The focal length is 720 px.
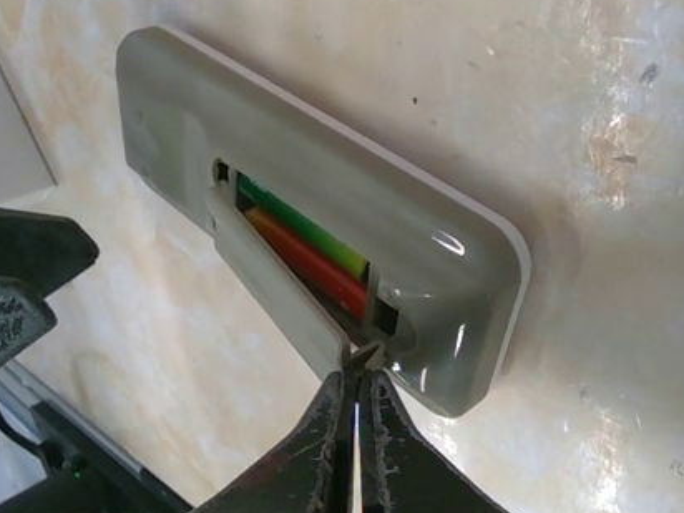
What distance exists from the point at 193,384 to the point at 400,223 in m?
0.183

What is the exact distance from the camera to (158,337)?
0.308 m

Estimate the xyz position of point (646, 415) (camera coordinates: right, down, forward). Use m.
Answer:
(0.059, 0.031, 0.135)

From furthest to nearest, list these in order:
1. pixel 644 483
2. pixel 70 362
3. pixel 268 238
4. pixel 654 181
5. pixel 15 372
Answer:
pixel 15 372 → pixel 70 362 → pixel 268 238 → pixel 644 483 → pixel 654 181

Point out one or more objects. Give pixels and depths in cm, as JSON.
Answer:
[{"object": "red-orange battery", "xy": [316, 261], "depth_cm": 16.2}, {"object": "green battery", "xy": [294, 219], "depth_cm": 16.7}]

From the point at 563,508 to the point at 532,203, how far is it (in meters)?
0.075

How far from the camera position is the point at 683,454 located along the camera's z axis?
0.132 m

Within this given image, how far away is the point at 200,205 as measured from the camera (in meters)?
0.189

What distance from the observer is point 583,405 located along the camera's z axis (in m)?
0.147

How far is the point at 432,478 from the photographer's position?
88 millimetres

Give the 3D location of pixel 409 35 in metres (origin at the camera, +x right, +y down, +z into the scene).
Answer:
(0.014, -0.044, 0.146)

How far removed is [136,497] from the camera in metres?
0.401

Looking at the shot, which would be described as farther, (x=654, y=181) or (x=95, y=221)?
(x=95, y=221)

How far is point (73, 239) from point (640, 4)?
144mm

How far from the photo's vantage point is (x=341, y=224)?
0.492 ft

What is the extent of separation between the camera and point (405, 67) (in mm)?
150

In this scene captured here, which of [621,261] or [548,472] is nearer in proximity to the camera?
[621,261]

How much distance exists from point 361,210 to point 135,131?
0.086m
